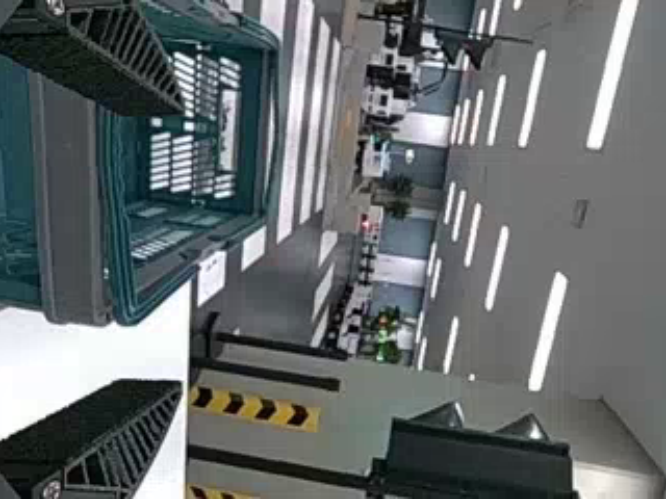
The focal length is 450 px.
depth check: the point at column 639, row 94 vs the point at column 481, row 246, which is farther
the point at column 481, row 246
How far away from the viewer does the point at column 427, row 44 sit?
approximately 11.05 meters
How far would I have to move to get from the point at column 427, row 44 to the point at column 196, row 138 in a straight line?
approximately 11.91 meters
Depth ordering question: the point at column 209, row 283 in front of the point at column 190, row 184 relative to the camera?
no
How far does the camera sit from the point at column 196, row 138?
approximately 0.52 meters
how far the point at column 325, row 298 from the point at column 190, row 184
approximately 8.20 meters
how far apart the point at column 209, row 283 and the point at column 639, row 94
approximately 3.32 meters
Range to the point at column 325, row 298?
approximately 8.67 meters
